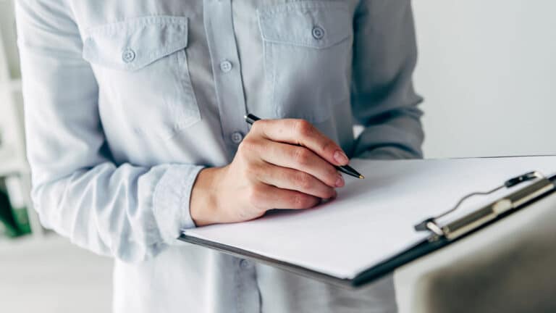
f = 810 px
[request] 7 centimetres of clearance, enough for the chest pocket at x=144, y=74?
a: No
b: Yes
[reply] a
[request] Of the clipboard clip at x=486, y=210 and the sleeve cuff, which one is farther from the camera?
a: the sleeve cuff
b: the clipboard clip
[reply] a
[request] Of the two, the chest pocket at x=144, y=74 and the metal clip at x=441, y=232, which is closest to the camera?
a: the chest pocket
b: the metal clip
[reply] b
